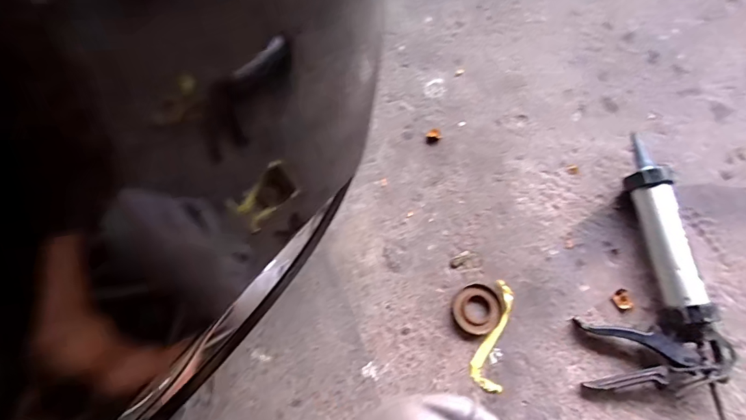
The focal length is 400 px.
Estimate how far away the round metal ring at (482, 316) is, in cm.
61.5
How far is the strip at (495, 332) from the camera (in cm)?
60.9
